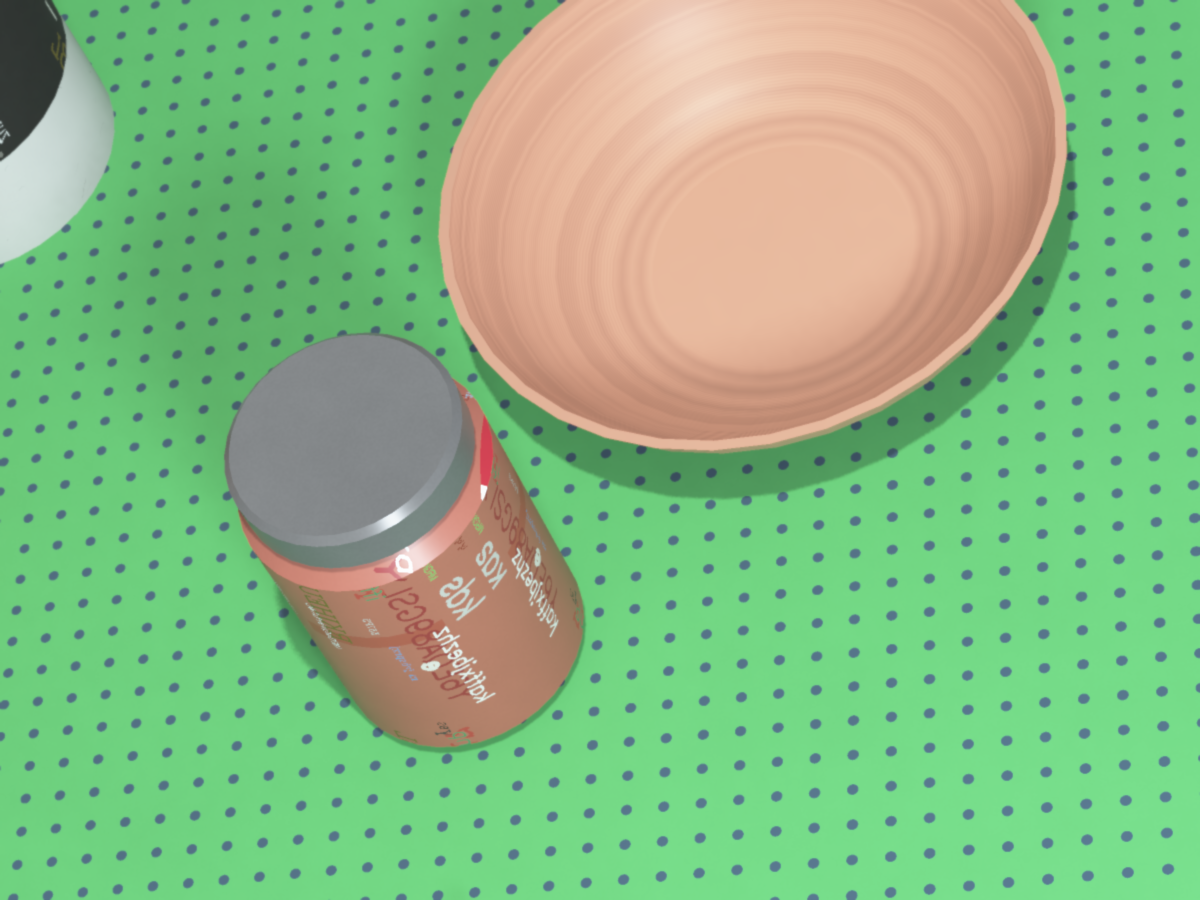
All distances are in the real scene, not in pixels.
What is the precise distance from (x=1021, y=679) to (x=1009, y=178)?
150 mm

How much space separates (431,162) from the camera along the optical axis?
1.26 metres

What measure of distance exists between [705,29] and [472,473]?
0.21 m

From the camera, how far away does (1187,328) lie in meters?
1.16

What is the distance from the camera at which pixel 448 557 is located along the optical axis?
1.08 m

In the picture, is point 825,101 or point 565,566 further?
point 825,101

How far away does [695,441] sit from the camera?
113.1 cm

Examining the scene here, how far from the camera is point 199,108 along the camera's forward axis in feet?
4.26

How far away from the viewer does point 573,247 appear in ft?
3.99

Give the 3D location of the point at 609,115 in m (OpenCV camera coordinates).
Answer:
(0.003, -0.098, 1.231)

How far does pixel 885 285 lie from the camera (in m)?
1.19

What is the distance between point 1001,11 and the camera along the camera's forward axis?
1.18 m

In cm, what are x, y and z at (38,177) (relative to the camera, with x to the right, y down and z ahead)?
(-16.9, -8.2, 127.1)

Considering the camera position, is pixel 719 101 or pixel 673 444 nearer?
pixel 673 444

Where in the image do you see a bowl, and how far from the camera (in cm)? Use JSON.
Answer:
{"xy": [748, 208], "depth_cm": 121.7}

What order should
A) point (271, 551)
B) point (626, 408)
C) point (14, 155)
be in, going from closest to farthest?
point (271, 551)
point (626, 408)
point (14, 155)

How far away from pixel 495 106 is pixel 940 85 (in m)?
0.13

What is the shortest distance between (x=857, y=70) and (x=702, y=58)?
46 mm
